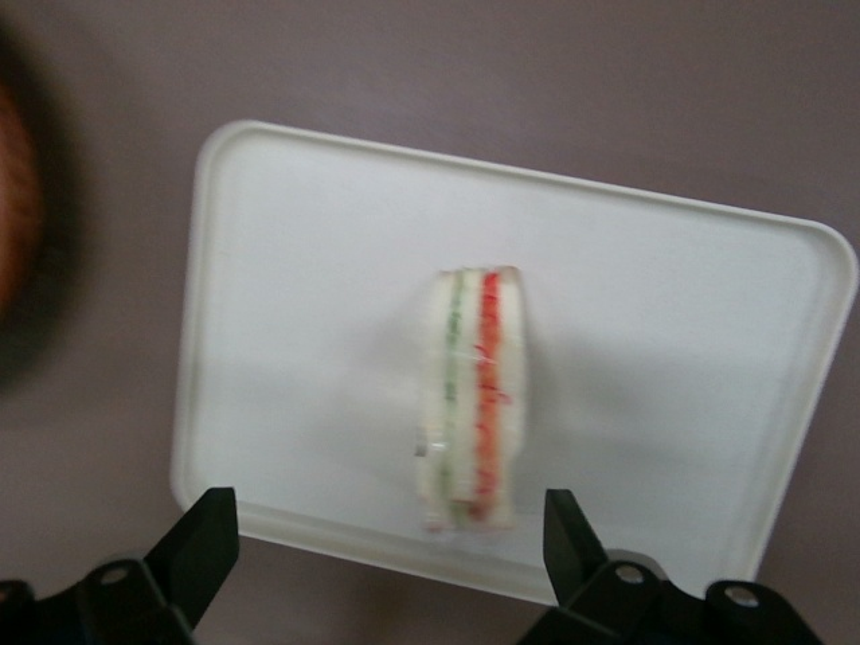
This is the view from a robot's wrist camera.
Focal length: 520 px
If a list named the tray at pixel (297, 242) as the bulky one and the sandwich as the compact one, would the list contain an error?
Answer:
No
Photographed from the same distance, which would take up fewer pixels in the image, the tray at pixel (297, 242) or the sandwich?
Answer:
The sandwich
